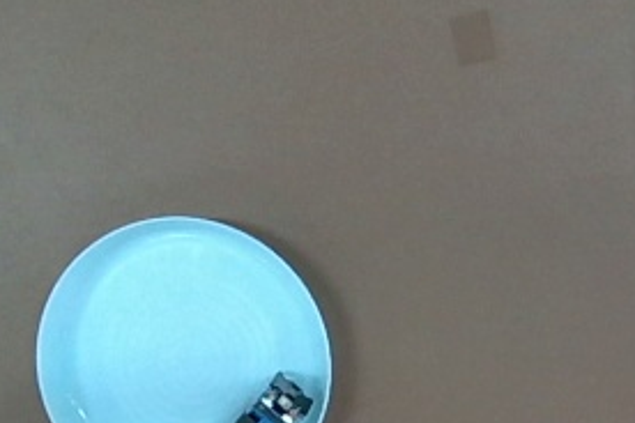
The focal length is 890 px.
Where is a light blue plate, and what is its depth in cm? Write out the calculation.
Position in the image: (178, 313)
Endpoints: (37, 364), (330, 364)
Apparent size = 330 - 37 = 293 px
Real size: about 18.4 cm
Distance = focal length * real size / apparent size = 890 * 18.4 / 293 = 55.9 cm
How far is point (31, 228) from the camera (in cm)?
56.1
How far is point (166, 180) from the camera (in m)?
0.553
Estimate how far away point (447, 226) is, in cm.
54.8
